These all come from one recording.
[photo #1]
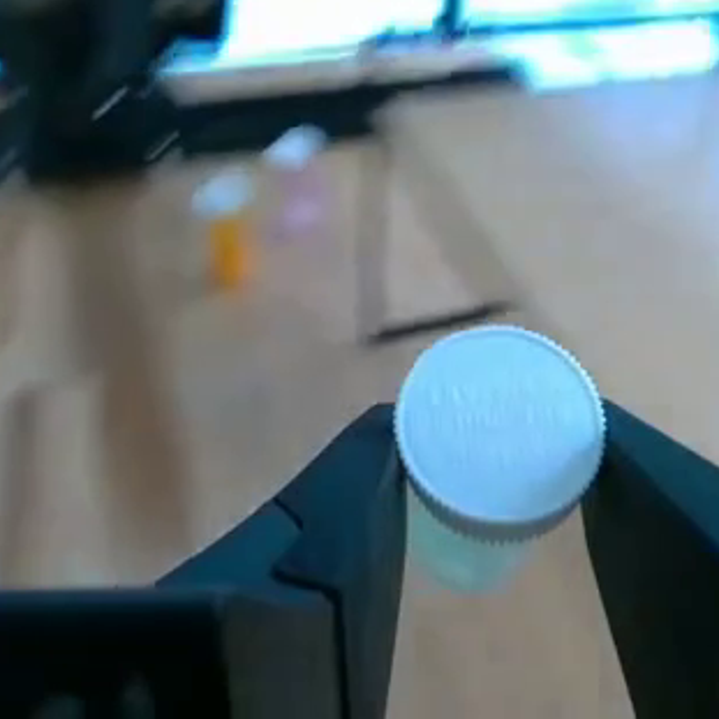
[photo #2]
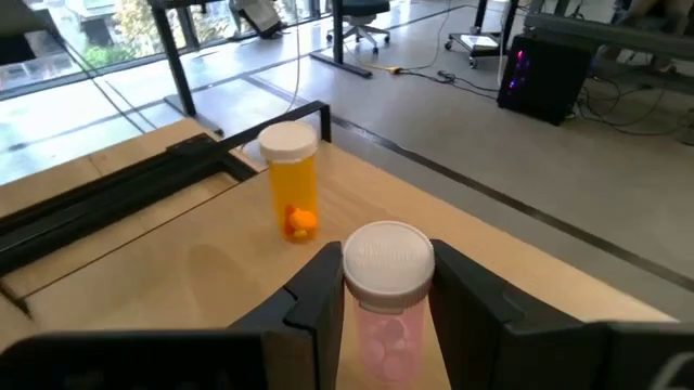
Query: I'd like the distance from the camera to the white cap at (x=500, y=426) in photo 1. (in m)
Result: 0.089 meters
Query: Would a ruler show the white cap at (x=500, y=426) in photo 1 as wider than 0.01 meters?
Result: Yep
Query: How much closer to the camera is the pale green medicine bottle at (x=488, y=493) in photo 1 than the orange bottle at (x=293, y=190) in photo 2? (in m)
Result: 0.089 meters
